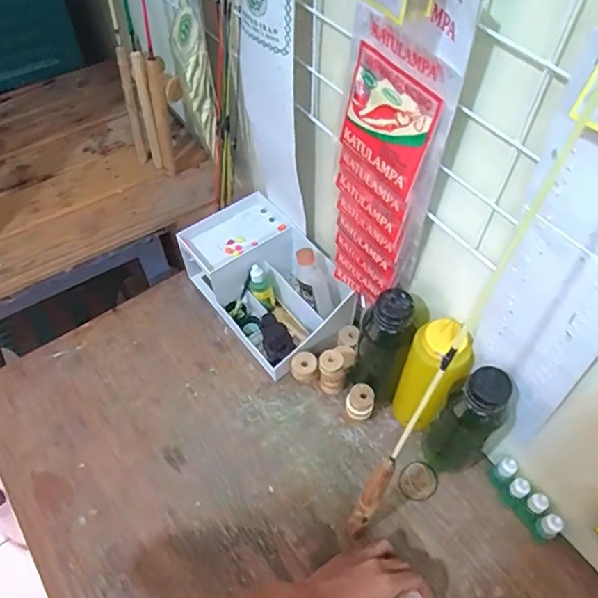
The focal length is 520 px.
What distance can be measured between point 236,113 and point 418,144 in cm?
35.0

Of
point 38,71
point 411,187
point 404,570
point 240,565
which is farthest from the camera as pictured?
point 38,71

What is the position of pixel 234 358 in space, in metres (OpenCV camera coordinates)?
(-0.091, 0.084, 0.729)

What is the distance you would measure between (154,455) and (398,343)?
33.5 cm

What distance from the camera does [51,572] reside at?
0.582 metres

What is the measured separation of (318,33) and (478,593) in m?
0.609

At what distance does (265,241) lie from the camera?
71.4cm

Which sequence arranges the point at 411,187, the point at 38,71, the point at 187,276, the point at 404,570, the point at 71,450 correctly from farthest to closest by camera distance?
the point at 38,71 → the point at 187,276 → the point at 71,450 → the point at 404,570 → the point at 411,187

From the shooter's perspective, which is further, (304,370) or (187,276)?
(187,276)

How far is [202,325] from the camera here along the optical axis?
2.456 ft

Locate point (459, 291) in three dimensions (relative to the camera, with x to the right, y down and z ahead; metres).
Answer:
(0.169, -0.008, 0.544)

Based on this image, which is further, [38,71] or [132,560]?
[38,71]

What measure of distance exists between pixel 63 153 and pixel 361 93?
2.001 ft

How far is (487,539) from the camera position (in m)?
0.594

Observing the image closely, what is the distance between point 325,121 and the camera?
58.4cm

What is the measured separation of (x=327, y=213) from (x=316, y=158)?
9.2cm

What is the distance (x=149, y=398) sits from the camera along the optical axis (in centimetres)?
69.4

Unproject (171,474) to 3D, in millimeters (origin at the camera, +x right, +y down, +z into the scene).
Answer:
(-157, 216, 635)

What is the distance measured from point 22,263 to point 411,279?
523 mm

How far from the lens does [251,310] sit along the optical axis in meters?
0.751

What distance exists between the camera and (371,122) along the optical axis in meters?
0.451

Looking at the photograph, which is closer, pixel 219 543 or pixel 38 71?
pixel 219 543

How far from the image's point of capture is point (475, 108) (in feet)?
1.289
